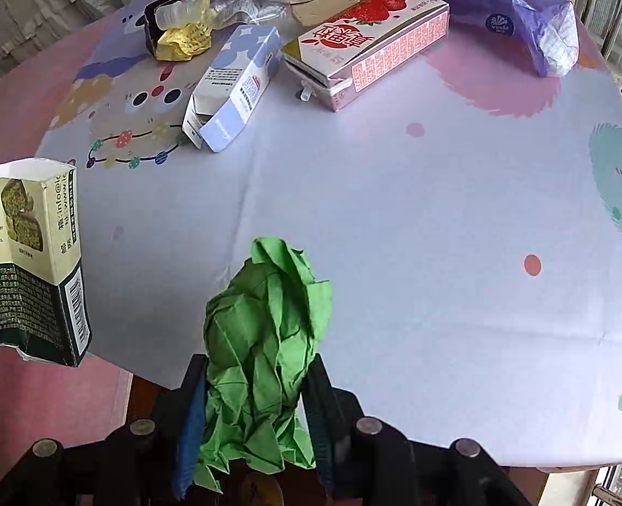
viewer distance to the crumpled green paper ball at 266,343: 4.0 inches
distance camera to the desk at 429,235: 7.4 inches
the yellow wrapper at 185,37 distance from lens: 10.3 inches
farther target (the surface at 75,386, the surface at 537,217): the surface at 75,386
